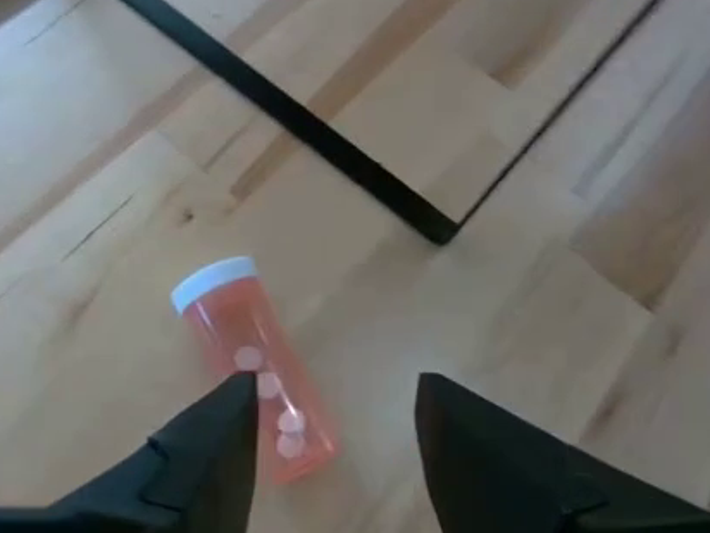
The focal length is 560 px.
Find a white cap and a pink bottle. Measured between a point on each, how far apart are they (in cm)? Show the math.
White cap: at (233, 269), depth ≈ 17.4 cm
Pink bottle: at (221, 300), depth ≈ 17.0 cm
Gap in the image plane ≈ 1.0 cm
Depth gap = 17.4 − 17.0 = 0.4 cm
Straight-line distance = √(gap in the image plane² + depth gap²) = √(1.0² + 0.4²) = 1.1 cm
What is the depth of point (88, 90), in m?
0.198
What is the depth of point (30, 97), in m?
0.194
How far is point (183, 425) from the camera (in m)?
0.080
